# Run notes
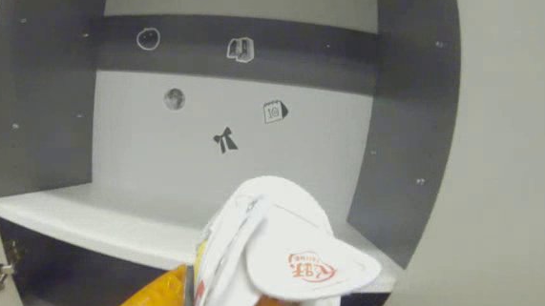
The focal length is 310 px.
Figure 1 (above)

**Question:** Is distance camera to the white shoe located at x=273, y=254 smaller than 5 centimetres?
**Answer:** No.

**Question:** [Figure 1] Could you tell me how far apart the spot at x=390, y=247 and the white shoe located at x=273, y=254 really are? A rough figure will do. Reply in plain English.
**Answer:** It comes to 26 centimetres.

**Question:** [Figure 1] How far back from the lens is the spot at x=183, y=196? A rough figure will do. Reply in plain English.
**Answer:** Roughly 53 centimetres from the viewpoint.

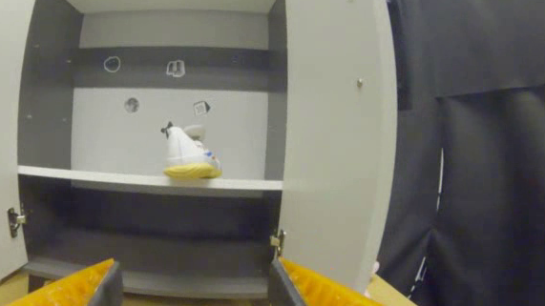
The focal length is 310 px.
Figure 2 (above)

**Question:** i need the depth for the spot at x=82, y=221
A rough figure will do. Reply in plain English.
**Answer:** That's 66 centimetres.

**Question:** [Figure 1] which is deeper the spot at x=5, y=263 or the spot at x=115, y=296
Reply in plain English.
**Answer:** The spot at x=115, y=296, it's more distant.

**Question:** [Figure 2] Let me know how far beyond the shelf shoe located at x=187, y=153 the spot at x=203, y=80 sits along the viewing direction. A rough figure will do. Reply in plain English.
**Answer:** The spot at x=203, y=80 is 31 centimetres farther back.

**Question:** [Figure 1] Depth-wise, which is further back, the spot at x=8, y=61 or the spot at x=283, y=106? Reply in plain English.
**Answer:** The spot at x=283, y=106 is further away.

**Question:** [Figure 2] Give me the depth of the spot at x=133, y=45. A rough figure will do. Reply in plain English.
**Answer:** Its depth is about 66 centimetres.

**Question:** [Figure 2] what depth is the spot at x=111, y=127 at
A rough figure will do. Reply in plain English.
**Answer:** Roughly 66 centimetres.

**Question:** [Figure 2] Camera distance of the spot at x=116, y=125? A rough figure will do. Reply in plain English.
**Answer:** That's 66 centimetres.

